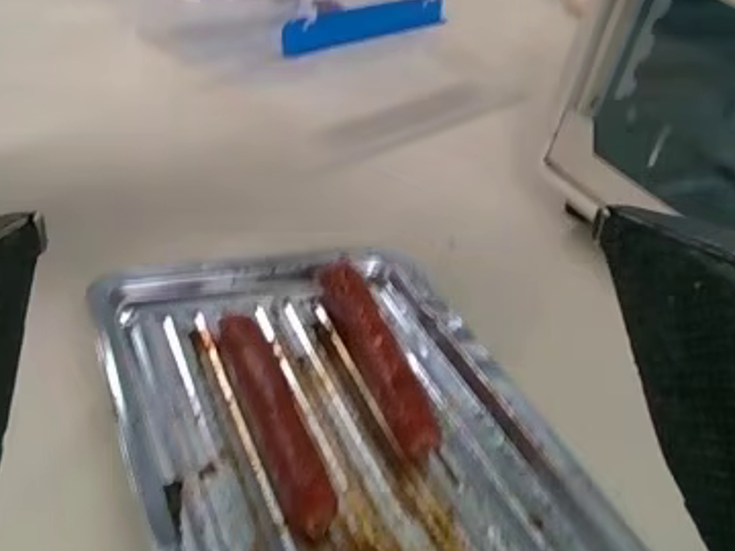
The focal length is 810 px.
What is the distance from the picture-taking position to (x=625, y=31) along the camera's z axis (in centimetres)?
39.3

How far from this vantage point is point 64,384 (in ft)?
0.940

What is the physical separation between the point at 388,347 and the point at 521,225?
0.167 m

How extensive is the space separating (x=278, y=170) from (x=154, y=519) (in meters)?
0.237

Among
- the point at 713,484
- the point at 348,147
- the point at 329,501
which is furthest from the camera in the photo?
the point at 348,147

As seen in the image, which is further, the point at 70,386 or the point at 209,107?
the point at 209,107

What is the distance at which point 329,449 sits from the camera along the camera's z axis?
0.279 meters

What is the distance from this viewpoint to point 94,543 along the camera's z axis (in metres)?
0.237

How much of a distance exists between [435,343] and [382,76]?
0.302 metres

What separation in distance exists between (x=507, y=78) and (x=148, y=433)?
0.439m

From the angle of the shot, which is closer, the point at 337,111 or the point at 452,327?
the point at 452,327

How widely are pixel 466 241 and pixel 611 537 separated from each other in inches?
7.15

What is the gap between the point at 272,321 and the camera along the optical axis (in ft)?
1.055

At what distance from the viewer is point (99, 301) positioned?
1.005 ft

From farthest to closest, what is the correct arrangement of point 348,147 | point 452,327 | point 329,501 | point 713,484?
point 348,147
point 452,327
point 329,501
point 713,484

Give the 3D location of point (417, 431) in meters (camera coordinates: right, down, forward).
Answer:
(0.016, 0.052, 0.279)

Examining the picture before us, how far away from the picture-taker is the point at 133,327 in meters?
0.304

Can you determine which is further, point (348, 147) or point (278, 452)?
point (348, 147)

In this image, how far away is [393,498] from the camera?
268 mm

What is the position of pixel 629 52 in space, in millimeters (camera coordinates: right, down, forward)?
(127, -109, 396)

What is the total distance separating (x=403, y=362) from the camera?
30.1 centimetres

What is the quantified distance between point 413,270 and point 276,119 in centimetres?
17.1

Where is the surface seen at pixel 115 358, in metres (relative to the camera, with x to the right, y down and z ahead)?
(-0.091, 0.030, 0.288)
